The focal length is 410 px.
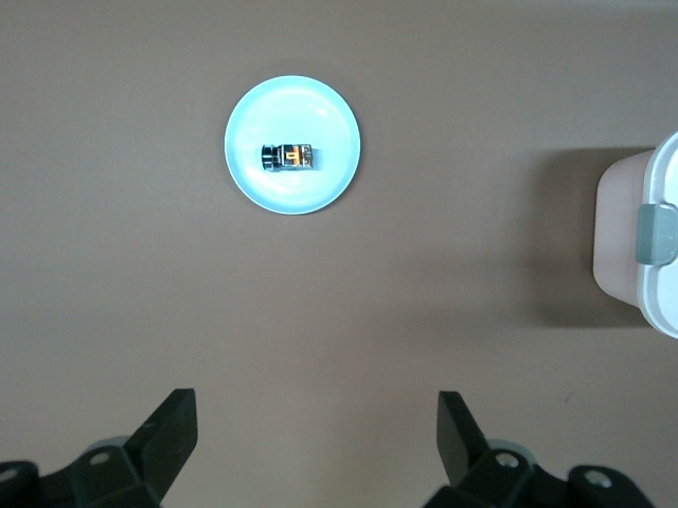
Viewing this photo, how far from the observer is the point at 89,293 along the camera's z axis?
0.604 metres

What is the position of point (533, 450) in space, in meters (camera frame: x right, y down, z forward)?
(0.292, 0.294, 0.622)

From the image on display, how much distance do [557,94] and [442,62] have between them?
0.544 ft

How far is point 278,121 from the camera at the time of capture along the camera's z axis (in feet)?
1.867

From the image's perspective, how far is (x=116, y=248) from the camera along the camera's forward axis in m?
0.596

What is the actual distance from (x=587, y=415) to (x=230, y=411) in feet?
1.772

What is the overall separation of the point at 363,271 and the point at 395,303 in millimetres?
66

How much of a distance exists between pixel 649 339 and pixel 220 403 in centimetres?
64.6

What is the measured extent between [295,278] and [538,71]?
44.5cm

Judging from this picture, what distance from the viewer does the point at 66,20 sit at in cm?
56.2

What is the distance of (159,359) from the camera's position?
0.614 m

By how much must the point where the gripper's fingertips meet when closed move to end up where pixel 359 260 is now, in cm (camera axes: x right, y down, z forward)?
(3.5, -5.9, 42.9)

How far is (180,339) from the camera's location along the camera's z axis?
610mm

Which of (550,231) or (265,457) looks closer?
(550,231)

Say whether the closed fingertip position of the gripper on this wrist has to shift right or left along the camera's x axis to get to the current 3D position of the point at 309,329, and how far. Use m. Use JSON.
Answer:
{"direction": "left", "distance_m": 0.038}

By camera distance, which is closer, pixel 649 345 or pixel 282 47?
pixel 282 47

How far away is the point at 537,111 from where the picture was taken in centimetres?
56.6

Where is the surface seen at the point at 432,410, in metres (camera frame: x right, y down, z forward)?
(0.136, 0.229, 0.617)

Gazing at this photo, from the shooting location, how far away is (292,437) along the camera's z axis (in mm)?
625

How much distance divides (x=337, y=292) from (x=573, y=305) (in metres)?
0.345

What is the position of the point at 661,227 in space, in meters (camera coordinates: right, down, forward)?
(0.334, -0.033, 0.425)

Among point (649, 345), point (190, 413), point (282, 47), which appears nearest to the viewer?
point (190, 413)

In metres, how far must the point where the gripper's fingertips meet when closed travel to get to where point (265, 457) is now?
0.537

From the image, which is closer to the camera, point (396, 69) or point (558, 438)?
point (396, 69)

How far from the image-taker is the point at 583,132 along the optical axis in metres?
0.568

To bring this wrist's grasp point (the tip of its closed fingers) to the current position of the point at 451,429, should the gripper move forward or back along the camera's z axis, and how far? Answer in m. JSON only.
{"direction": "back", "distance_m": 0.034}

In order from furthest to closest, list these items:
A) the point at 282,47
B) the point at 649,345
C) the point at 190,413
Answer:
the point at 649,345
the point at 282,47
the point at 190,413
